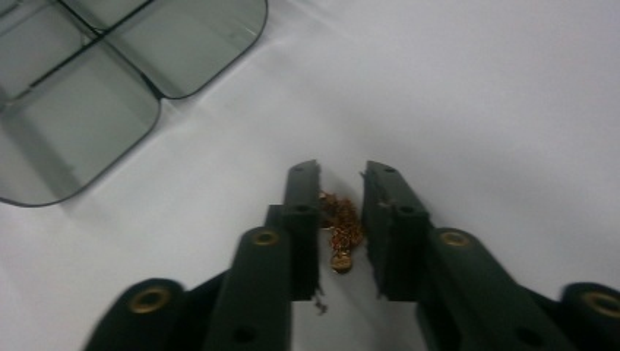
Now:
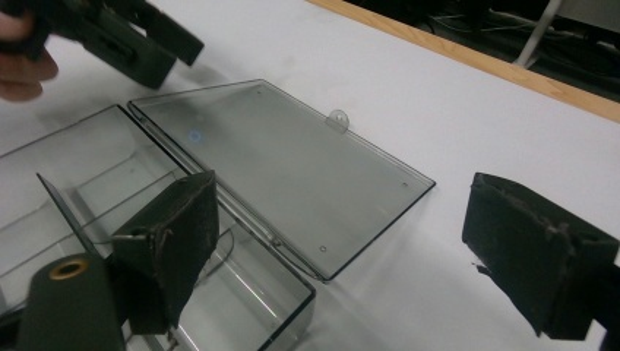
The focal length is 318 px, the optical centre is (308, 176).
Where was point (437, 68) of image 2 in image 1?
out of view
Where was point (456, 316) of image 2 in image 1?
[437, 16]
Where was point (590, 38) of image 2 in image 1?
out of view
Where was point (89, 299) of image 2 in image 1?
on the gripper
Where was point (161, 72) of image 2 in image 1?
moved
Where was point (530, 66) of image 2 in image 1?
out of view
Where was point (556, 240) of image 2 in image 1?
on the gripper
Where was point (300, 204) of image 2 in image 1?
out of view
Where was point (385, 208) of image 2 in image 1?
out of view
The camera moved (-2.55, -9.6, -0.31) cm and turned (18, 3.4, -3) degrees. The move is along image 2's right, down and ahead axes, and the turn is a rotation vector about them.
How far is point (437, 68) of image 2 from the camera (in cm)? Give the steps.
In image 1: out of view, so can't triangulate
Depth by eye ≈ 32.4 cm
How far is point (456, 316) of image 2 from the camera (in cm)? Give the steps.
In image 1: (437, 16)
Lens distortion: small
Without the rotation = (437, 16) rotated by (-18, -3.4, 3) degrees = (409, 135)
Disparity in y = 135 − 316 = -181 px
Pixels from centre = 135 − 176 = -41 px
Depth = (focal length × move down − pixels from centre × move ahead) / disparity = (318 × (-9.6) − (-41) × (-0.31)) / (-181) = (-3052.8 − 12.71) / (-181) = -3065.51 / (-181) = 16.9 cm
